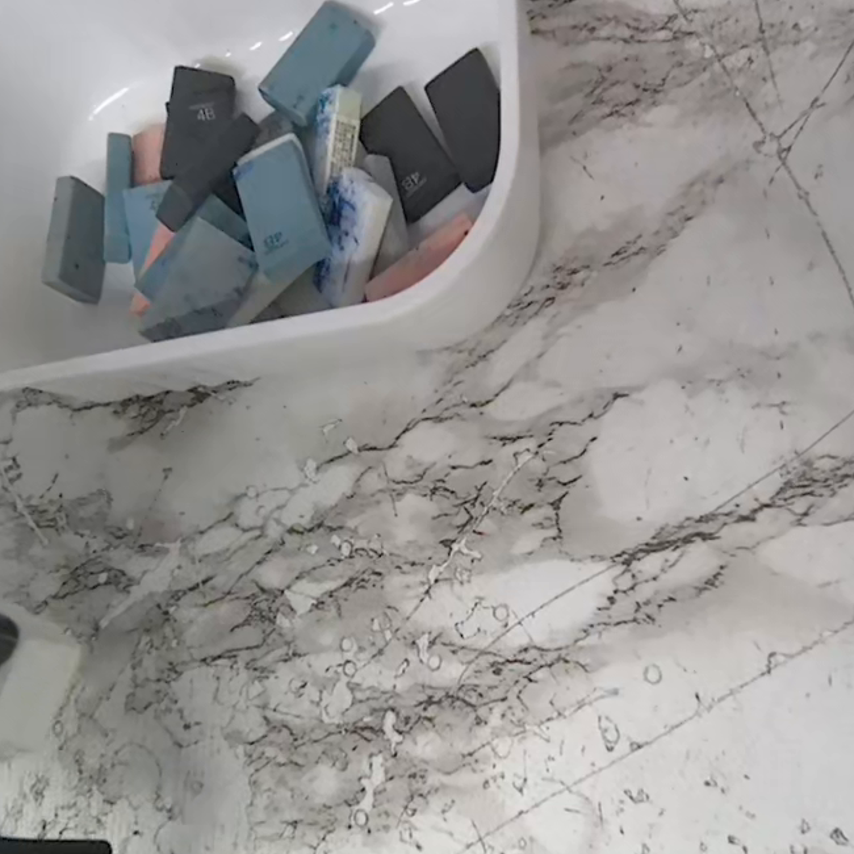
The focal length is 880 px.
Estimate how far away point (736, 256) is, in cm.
29.7
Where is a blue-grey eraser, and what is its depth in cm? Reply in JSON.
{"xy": [74, 248], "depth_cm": 37.7}
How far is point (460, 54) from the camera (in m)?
0.346
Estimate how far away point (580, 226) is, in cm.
31.9
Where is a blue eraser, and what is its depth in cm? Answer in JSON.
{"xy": [327, 51], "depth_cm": 35.5}
